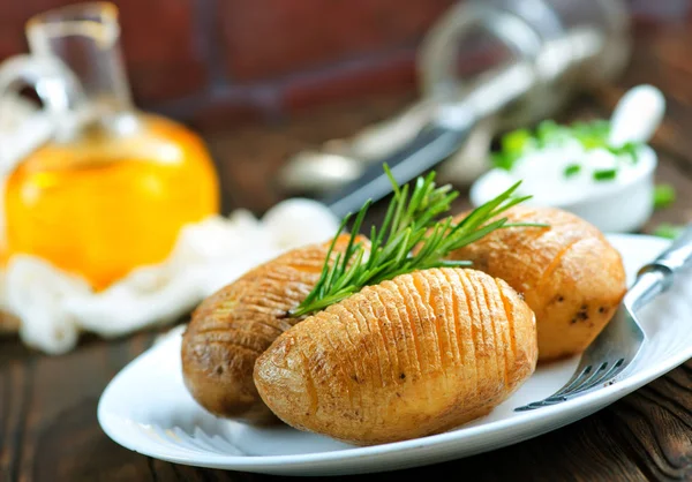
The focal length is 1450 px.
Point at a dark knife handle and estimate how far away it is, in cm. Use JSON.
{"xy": [399, 166], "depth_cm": 74.7}
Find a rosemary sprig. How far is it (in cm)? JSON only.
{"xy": [404, 239], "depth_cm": 49.2}
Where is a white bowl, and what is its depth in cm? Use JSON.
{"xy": [594, 203], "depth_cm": 64.8}
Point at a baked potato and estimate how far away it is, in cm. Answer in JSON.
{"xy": [403, 359], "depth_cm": 45.1}
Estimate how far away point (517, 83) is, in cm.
87.4
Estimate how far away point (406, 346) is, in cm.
45.2
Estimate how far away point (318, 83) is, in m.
1.116
